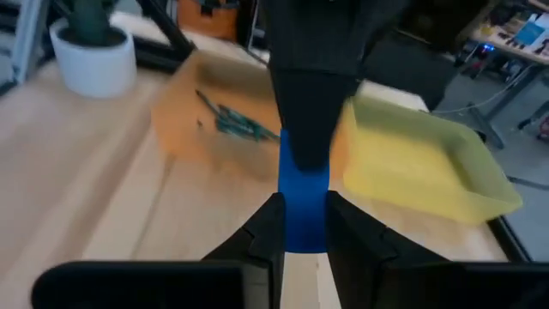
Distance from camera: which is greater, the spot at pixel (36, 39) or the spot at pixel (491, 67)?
the spot at pixel (491, 67)

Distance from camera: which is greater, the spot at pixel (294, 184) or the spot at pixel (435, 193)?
the spot at pixel (435, 193)

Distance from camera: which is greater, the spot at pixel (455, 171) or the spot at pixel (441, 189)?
the spot at pixel (455, 171)

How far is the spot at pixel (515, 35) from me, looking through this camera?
211.5 centimetres

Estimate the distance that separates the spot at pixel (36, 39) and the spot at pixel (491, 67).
459.1 centimetres

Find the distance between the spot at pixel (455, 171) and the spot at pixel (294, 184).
52.3 centimetres

